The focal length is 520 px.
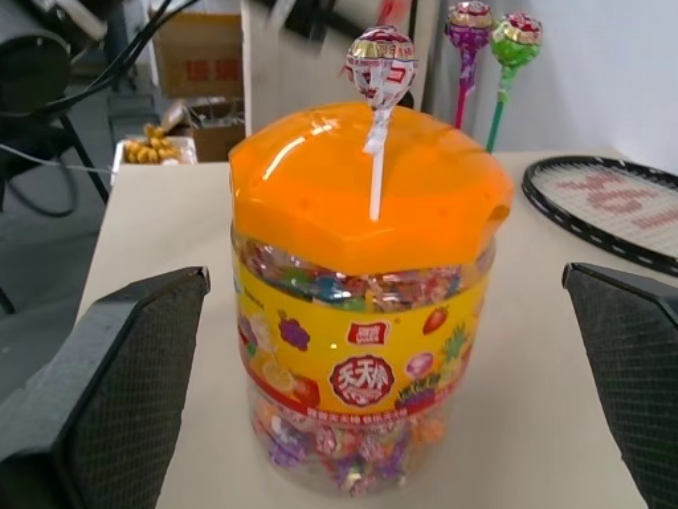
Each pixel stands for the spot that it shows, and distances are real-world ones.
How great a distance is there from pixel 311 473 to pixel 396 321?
140mm

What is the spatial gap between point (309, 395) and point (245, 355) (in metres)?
0.050

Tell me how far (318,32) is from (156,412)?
0.339 meters

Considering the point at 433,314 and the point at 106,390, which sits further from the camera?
the point at 433,314

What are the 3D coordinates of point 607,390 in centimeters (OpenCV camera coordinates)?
(4.5, 2.3, 8.6)

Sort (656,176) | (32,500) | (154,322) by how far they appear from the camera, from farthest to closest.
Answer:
(656,176)
(154,322)
(32,500)

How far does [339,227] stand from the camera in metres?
0.217

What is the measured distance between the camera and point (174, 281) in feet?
0.286

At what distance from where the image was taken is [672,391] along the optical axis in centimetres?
6.8

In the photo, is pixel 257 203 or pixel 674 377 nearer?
pixel 674 377

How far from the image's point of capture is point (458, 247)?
227 mm

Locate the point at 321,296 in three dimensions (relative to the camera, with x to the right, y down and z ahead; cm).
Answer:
(-0.8, 1.9, 23.5)

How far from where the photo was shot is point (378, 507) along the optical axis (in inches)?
12.53

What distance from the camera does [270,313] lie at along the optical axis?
0.257m

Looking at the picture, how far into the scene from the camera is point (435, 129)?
26.1cm

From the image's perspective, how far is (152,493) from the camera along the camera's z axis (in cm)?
7.5

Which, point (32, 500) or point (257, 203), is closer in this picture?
point (32, 500)

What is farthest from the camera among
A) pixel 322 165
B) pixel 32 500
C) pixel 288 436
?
pixel 288 436

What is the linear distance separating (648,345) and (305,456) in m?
0.271

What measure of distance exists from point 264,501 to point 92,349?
286mm

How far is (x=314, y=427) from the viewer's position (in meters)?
0.289

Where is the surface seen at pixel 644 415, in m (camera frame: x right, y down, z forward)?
(0.045, 0.024, 0.074)

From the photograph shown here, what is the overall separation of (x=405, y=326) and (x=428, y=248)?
4.2cm
